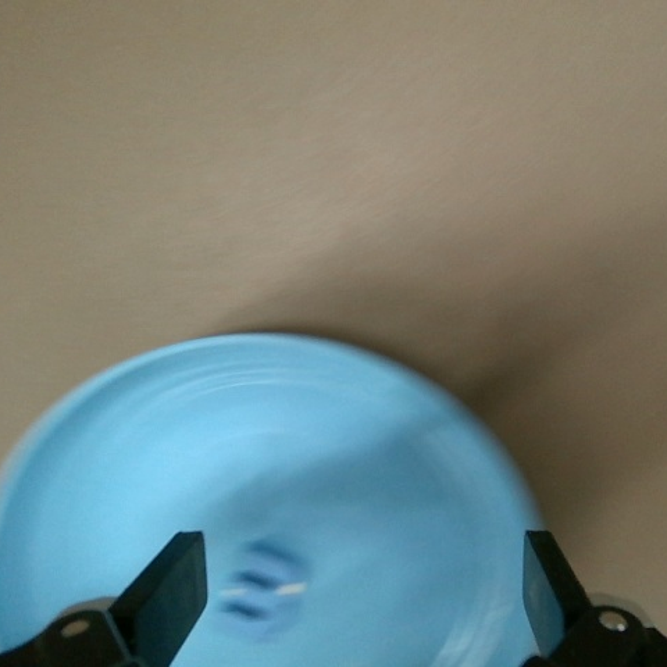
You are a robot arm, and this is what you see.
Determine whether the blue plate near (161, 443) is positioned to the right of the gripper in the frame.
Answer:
no
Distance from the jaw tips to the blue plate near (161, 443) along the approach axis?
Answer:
36 mm
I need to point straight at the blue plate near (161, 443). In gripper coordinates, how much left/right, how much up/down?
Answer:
78 mm left, 20 mm up
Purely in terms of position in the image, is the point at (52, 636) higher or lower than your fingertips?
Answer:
lower
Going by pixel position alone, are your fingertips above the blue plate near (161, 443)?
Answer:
no
